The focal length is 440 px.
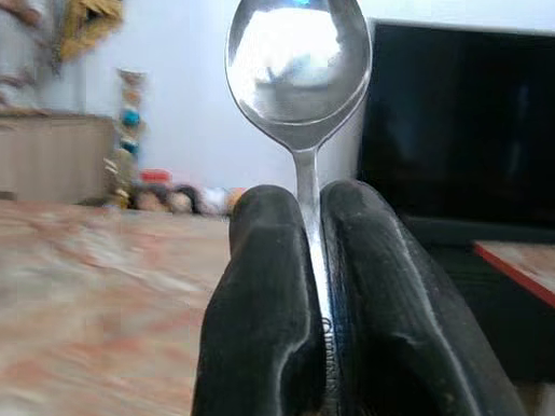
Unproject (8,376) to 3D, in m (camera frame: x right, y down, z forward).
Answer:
(-0.211, 0.132, 0.325)

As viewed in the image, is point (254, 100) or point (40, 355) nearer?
point (254, 100)

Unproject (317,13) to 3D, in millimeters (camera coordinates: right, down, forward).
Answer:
(11, -53, 119)

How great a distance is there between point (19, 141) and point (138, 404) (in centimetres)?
88.5

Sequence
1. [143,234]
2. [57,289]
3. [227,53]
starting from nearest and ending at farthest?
[227,53]
[57,289]
[143,234]

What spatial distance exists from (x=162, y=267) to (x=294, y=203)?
527 millimetres

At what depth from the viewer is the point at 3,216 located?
0.808 meters

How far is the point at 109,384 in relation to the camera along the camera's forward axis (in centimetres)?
33.0

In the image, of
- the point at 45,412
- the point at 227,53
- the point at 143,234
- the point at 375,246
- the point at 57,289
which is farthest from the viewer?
the point at 143,234

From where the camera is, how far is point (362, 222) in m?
0.076

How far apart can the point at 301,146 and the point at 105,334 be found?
1.179 feet

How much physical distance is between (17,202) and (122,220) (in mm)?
230

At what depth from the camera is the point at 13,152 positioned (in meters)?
0.953

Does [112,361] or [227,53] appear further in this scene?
[112,361]

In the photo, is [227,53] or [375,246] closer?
[375,246]

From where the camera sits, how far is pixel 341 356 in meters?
0.071

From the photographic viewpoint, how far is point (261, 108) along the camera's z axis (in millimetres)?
119

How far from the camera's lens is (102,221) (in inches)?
32.60

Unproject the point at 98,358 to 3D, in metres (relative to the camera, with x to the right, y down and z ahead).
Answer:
(-0.155, 0.130, 0.364)

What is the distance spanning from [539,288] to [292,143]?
70.2 centimetres

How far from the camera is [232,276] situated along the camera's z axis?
0.219 ft

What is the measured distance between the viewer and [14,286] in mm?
485
